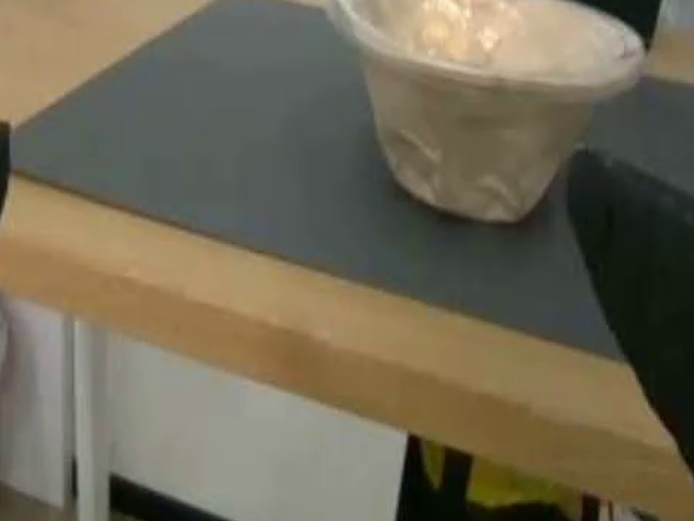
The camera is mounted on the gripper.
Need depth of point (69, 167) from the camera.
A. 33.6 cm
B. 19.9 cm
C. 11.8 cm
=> A.
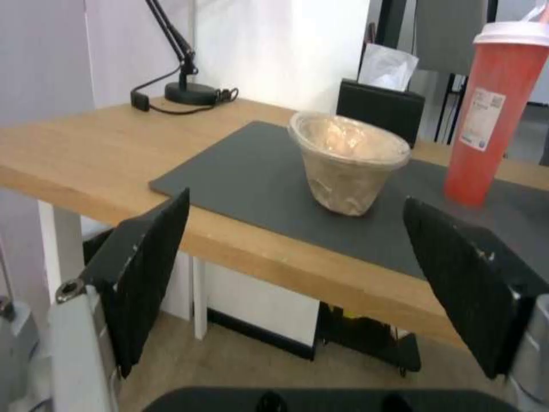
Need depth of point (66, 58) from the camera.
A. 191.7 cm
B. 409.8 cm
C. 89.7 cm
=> C.
